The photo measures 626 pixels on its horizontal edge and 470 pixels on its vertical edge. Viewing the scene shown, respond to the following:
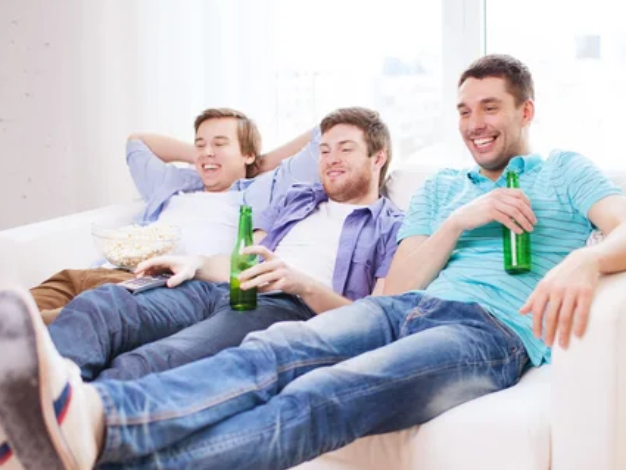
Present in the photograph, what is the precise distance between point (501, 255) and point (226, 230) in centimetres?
94

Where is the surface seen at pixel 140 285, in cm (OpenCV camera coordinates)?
(-44, 13, 230)

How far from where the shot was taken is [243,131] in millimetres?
2899

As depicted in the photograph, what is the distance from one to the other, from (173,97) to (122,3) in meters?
0.41

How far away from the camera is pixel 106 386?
4.44 ft

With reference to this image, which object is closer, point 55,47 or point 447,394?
point 447,394

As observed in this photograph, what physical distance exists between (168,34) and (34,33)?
0.85 meters

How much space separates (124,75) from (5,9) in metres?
0.85

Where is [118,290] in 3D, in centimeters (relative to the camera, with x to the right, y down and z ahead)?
(-47, 14, 220)

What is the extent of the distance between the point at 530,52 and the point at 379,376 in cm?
145

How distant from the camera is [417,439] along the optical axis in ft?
5.76

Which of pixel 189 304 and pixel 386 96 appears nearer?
pixel 189 304

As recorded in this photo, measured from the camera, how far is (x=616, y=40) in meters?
2.57

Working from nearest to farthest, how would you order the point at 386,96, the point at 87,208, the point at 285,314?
the point at 285,314 → the point at 386,96 → the point at 87,208

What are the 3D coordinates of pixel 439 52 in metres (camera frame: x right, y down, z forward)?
(0.42, -0.60, 2.97)

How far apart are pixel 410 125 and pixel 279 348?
153 centimetres

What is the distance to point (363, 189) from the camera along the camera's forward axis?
101 inches

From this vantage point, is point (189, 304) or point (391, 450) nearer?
point (391, 450)

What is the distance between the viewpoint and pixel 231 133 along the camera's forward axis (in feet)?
9.43

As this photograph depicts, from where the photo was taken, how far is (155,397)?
1389 millimetres

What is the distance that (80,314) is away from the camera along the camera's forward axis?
2.04 metres

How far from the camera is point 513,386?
187 cm

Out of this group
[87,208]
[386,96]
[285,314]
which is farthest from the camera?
[87,208]
